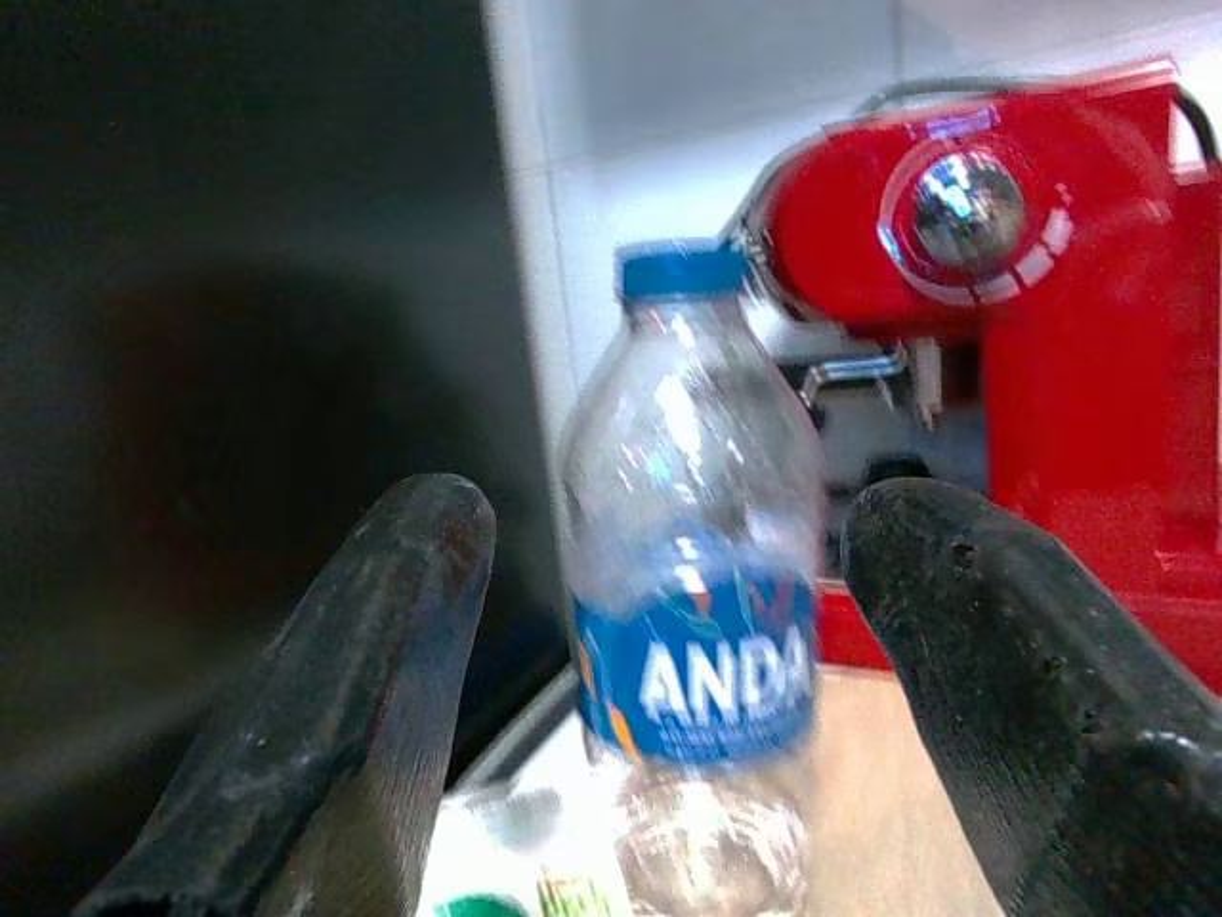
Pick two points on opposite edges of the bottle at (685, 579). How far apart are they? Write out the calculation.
Real span ≈ 5.6 cm
Opposite edges: (568, 579), (816, 579)
Span in the image = 816 − 568 = 248 px
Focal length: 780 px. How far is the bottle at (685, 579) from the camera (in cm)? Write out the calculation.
Depth = focal length × real span / span in the image = 780 × 5.6 / 248 = 17.6 cm
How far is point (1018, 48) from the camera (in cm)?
48.6
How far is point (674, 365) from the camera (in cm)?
16.8
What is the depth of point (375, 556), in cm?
7.3
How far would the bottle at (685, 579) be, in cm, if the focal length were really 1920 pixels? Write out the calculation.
Depth = focal length × real span / span in the image = 1920 × 5.6 / 248 = 43.4 cm
